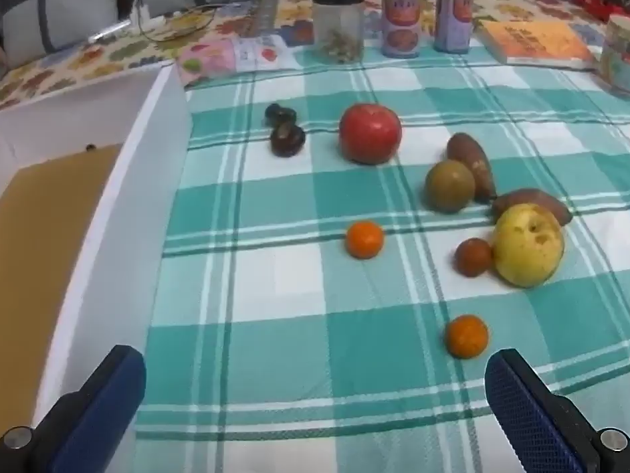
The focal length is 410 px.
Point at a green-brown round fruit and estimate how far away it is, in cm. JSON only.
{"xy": [450, 183], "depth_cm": 35.8}
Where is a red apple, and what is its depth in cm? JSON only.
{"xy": [372, 132], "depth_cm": 40.9}
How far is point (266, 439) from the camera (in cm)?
25.3
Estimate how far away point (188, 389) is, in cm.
28.3
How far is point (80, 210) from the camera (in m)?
0.433
